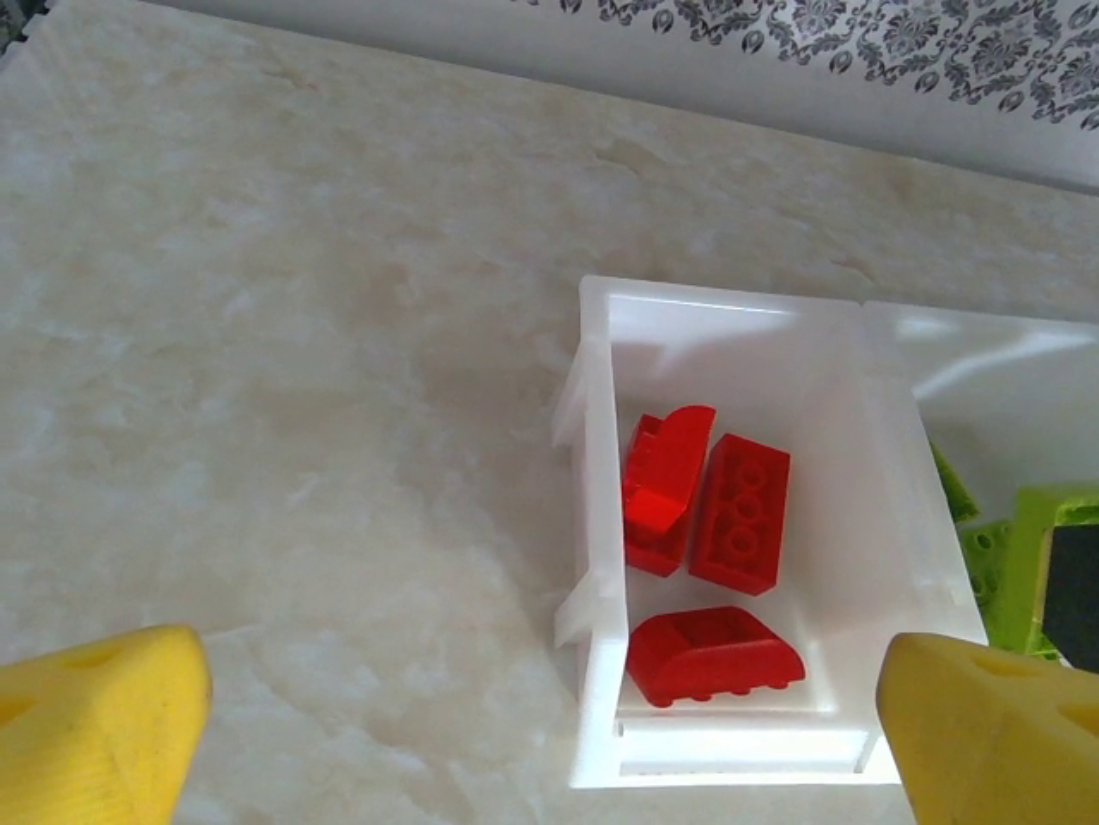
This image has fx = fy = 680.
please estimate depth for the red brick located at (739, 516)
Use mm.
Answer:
about 290 millimetres
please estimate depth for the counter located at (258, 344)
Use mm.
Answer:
about 322 millimetres
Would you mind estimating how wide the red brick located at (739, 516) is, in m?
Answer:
about 0.037 metres
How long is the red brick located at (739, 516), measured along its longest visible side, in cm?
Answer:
about 6.5 centimetres
